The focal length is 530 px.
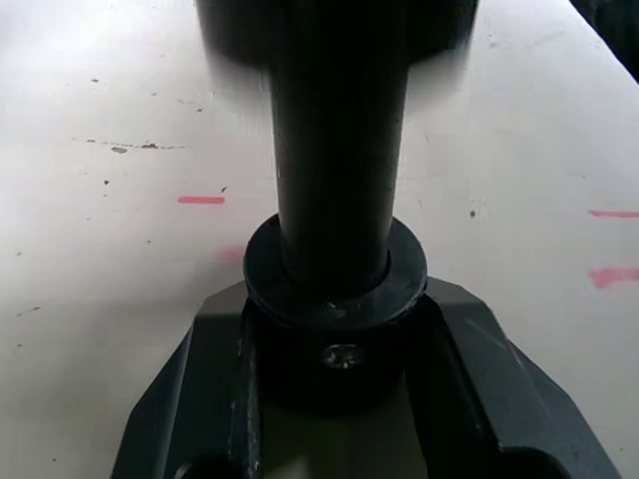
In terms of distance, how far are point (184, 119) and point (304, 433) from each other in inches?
3.93

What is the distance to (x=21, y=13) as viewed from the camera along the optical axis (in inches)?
7.39

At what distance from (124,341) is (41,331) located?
0.017 metres

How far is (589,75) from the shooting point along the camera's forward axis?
188 millimetres

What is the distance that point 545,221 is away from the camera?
0.432 ft

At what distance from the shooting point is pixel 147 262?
4.43 inches

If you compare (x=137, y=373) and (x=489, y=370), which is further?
(x=137, y=373)

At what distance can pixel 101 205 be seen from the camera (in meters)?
0.125

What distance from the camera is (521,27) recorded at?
0.210m

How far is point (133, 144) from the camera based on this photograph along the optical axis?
14.2cm

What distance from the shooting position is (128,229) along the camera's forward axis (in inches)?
4.70

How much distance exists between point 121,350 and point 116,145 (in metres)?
0.068

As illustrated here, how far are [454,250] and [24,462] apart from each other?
0.095 meters

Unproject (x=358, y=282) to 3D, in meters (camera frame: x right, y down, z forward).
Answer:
(0.005, 0.006, 0.075)

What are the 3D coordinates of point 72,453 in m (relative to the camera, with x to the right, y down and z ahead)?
(-0.040, 0.035, 0.083)

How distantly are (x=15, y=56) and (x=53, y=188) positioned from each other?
7.3 cm

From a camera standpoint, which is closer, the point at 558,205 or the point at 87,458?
the point at 87,458

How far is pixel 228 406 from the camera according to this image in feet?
0.200

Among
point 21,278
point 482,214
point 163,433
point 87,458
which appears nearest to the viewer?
point 163,433

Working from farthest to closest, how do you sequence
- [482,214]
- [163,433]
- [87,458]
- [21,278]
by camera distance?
[482,214] > [21,278] > [87,458] > [163,433]

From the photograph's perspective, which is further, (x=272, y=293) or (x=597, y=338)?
(x=597, y=338)

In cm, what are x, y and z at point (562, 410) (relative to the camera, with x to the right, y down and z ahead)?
(2.9, 2.0, 6.4)

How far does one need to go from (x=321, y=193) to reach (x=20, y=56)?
0.512 feet
